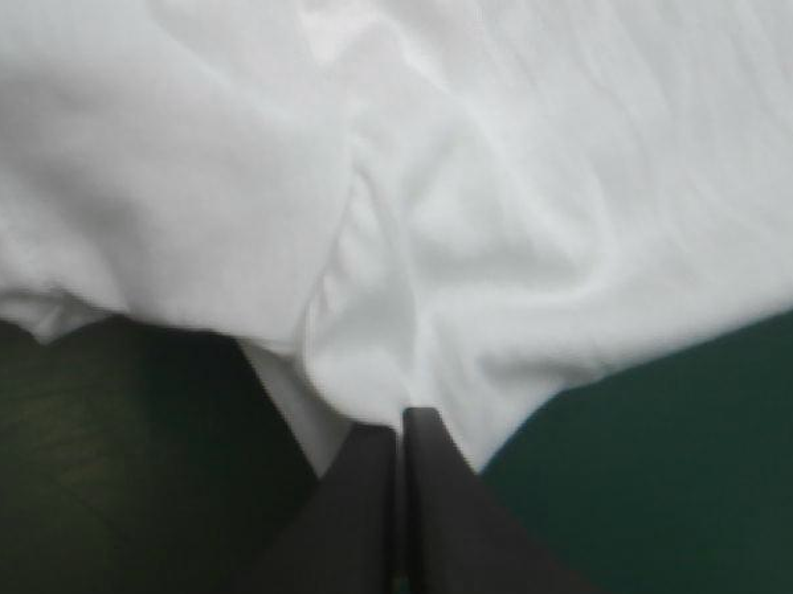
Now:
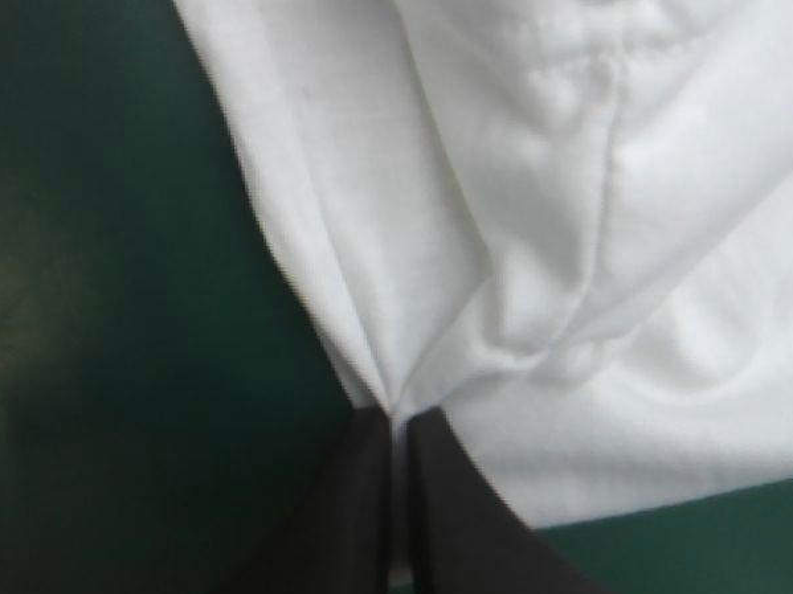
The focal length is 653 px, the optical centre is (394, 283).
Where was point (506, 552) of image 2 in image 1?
on the gripper
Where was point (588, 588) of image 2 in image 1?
on the gripper
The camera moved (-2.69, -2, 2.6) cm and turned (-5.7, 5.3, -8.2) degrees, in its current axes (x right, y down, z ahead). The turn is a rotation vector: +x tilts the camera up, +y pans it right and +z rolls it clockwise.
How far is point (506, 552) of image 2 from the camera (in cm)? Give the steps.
In image 1: it moves with the camera, so can't triangulate
Estimated depth ≈ 7.3 cm
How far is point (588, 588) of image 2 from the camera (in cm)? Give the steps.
In image 1: it moves with the camera, so can't triangulate
Estimated depth ≈ 6.5 cm
